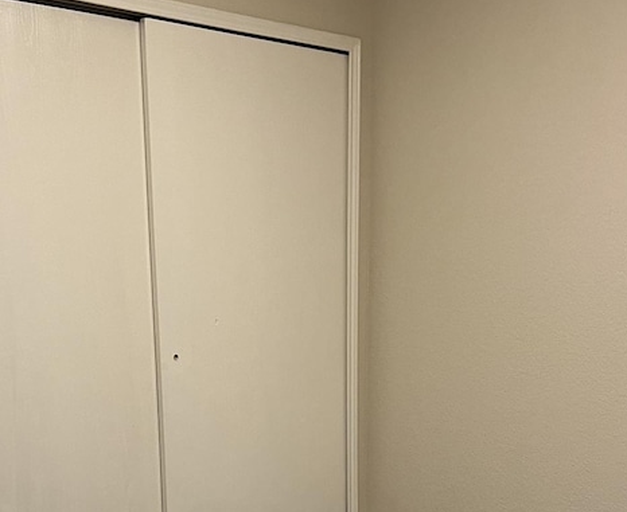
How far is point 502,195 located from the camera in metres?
2.66

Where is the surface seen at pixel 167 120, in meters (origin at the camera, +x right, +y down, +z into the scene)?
(-0.48, -0.45, 2.60)

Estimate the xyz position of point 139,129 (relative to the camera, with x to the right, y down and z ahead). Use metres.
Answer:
(-0.57, -0.41, 2.58)

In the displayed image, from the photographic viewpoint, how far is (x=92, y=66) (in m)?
2.47

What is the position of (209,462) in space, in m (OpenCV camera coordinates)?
(-0.37, 0.74, 2.75)

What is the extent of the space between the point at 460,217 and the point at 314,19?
3.03ft

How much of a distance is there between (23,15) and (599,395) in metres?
2.10

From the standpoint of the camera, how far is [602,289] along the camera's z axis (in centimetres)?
240

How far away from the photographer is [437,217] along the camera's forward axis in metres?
2.87

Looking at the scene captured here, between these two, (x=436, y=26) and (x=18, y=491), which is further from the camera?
(x=436, y=26)

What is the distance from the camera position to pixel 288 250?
2.93 m

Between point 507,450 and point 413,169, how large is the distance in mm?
1083

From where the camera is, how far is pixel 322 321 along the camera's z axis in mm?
3040

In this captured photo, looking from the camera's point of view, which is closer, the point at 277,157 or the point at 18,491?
the point at 18,491

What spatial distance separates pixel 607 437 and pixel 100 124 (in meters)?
1.88

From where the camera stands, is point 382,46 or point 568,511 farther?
point 382,46

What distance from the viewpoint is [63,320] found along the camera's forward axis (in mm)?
2445

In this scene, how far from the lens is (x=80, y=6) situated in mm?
2438

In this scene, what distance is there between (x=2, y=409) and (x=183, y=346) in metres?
0.61

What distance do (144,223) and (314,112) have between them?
0.80 meters

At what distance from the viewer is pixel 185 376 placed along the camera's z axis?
2677mm
